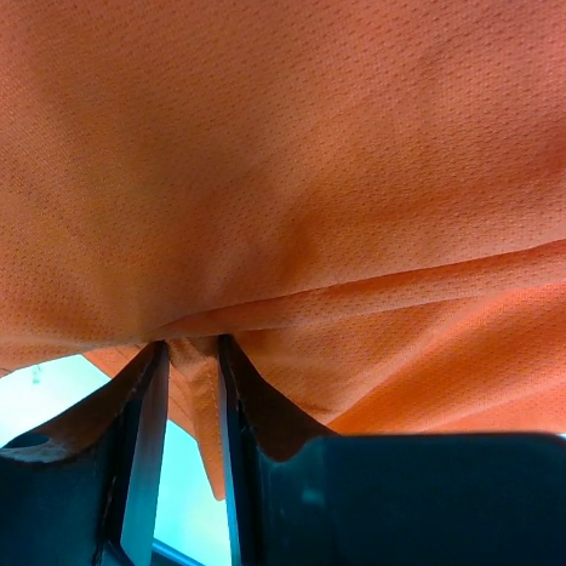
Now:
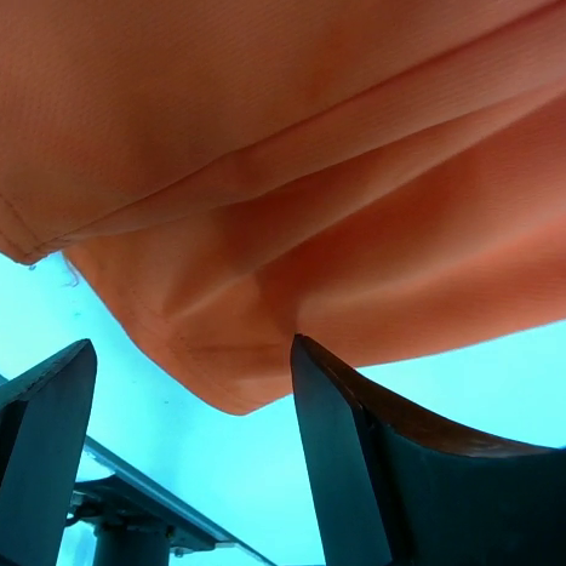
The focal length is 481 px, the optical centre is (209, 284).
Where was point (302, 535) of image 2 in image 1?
out of view
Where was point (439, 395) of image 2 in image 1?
hidden
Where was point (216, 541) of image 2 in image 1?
out of view
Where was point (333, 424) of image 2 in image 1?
on the gripper
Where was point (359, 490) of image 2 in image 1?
on the gripper
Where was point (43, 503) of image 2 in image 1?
on the gripper
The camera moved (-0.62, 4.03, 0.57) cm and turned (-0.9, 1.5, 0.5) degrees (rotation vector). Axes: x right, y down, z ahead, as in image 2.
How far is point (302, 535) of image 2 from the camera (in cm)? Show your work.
Match in image 1: out of view, so can't triangulate
Estimated depth ≈ 45.1 cm
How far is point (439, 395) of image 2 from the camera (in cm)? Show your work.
Match in image 1: hidden, so can't triangulate
Estimated depth ≈ 22.9 cm
